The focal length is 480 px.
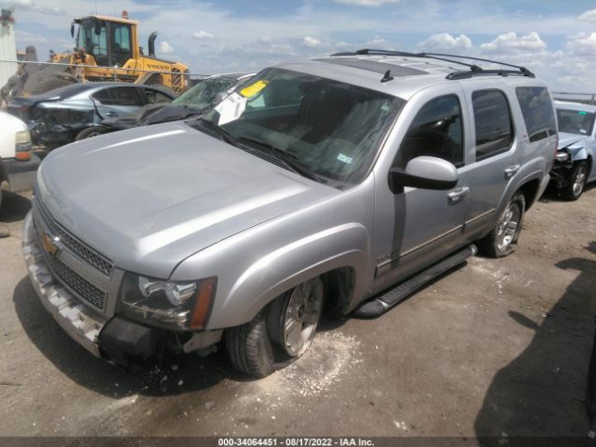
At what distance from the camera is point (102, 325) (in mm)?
2441

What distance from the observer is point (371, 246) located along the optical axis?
123 inches

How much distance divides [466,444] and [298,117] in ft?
7.76

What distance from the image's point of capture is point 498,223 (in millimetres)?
5048

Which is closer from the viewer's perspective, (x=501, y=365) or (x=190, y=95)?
(x=501, y=365)

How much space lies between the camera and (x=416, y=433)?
2724 millimetres

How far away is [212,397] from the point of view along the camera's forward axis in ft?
9.12

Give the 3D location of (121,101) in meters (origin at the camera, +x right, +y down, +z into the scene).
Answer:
(-3.23, -2.24, 8.82)

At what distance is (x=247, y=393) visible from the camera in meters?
2.83

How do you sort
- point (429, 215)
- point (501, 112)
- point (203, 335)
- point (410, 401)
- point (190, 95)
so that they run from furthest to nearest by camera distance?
1. point (190, 95)
2. point (501, 112)
3. point (429, 215)
4. point (410, 401)
5. point (203, 335)

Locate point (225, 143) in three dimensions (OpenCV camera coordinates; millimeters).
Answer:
(-528, -582, 3499)

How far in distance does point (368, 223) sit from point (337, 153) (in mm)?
509

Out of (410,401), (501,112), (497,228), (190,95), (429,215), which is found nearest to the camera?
(410,401)

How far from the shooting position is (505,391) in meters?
3.17

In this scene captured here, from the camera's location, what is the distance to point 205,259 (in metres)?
2.24

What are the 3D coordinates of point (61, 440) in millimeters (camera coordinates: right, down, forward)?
(-1177, 1083, 2399)

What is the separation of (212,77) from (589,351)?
7.35 metres

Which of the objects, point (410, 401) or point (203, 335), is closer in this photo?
point (203, 335)

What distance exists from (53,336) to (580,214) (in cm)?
791

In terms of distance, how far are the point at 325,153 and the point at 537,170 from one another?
3015 mm

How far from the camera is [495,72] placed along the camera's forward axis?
4.58 metres

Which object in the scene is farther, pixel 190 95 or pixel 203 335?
pixel 190 95

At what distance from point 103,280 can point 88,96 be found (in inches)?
273
